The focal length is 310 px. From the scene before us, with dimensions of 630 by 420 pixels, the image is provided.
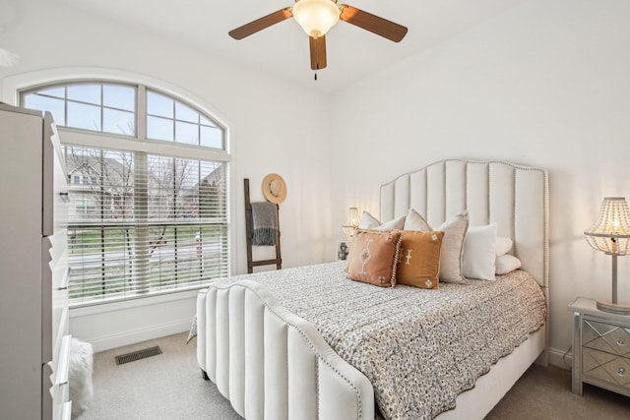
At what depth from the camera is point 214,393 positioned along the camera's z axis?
2.04m

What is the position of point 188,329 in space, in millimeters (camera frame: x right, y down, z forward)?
(-1323, 1246, 3215)

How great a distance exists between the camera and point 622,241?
1.96 metres

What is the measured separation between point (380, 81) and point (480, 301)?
2944 millimetres

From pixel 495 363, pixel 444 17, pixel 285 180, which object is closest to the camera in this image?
pixel 495 363

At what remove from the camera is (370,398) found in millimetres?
1010

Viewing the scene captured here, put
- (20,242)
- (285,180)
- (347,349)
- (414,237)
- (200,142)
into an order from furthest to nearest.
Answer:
(285,180) > (200,142) > (414,237) > (347,349) > (20,242)

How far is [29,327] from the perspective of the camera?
0.86 meters

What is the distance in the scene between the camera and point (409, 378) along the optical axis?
117cm

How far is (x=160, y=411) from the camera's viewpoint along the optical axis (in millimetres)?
1873

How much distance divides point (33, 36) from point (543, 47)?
4.10 m

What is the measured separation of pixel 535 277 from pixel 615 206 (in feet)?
2.48

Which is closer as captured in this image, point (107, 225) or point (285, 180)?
point (107, 225)

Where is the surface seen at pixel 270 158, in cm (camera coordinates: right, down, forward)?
(-56, -65, 388)

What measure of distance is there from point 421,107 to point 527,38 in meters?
1.04

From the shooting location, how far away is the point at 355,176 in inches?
163

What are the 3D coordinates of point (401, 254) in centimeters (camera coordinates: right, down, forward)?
(59, 30, 210)

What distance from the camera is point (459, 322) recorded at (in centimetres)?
154

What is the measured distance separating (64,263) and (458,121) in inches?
130

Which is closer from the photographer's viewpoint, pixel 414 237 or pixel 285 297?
pixel 285 297

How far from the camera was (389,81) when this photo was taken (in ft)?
12.1

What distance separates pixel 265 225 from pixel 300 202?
725mm

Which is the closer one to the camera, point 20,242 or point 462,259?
point 20,242
